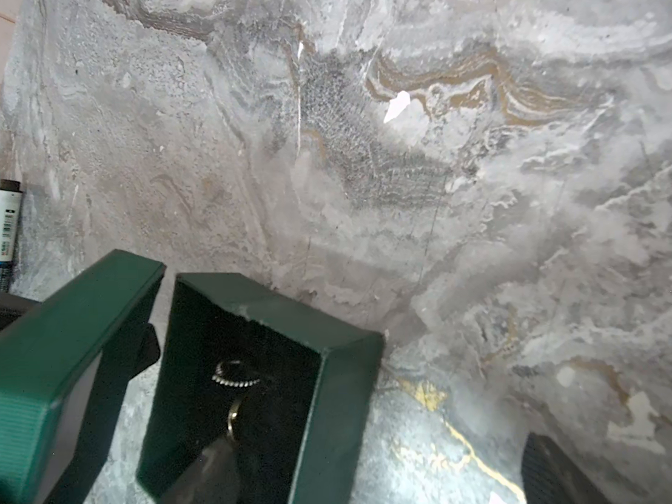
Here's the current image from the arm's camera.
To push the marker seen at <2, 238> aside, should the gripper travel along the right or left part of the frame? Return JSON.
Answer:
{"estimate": "left"}
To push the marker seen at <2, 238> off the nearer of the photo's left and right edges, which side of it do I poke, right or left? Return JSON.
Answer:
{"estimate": "right"}
